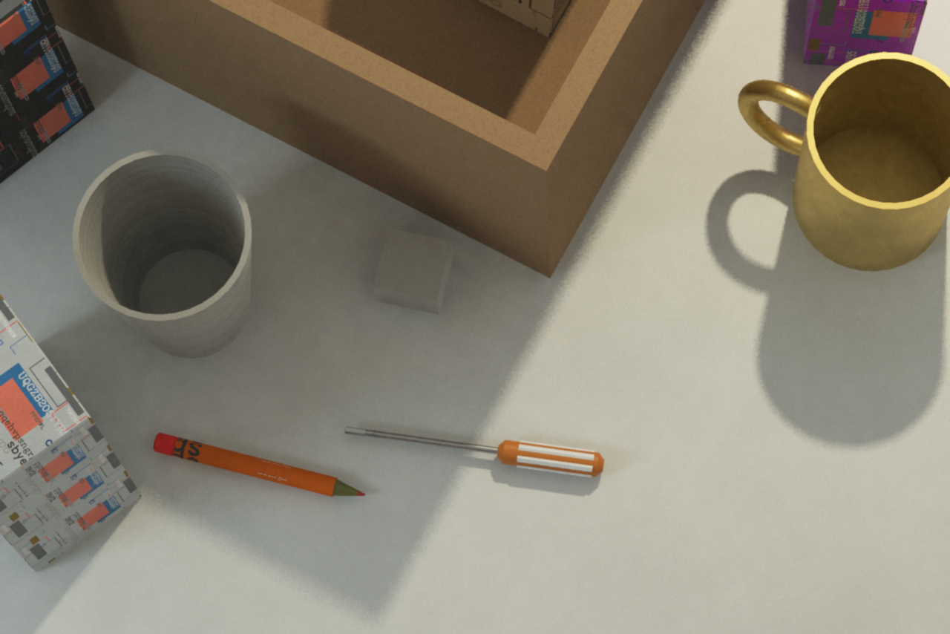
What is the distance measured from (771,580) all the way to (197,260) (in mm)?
322

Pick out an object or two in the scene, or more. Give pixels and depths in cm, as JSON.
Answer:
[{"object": "screwdriver", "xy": [513, 453], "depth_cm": 149.1}]

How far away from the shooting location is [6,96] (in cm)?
146.7

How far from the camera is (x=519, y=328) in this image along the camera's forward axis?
1520 millimetres

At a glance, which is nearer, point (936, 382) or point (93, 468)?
point (93, 468)

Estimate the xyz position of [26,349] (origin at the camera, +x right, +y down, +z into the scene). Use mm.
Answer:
(-196, 14, 1356)

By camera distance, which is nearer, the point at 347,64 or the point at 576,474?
the point at 347,64

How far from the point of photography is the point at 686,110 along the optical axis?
154.7 cm

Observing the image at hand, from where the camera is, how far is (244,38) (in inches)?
55.76

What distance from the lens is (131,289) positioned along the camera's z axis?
1.512 meters

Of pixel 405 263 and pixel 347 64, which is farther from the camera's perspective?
pixel 405 263

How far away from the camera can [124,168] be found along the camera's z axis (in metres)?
1.431

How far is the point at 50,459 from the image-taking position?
1358 millimetres

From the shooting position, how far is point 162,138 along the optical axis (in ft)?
5.092

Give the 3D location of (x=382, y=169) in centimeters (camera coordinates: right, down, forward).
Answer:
(-4.5, -7.1, 150.1)

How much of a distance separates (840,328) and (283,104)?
0.959 ft

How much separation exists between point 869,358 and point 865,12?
0.168 metres

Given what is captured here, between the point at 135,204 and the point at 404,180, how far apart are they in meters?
0.131
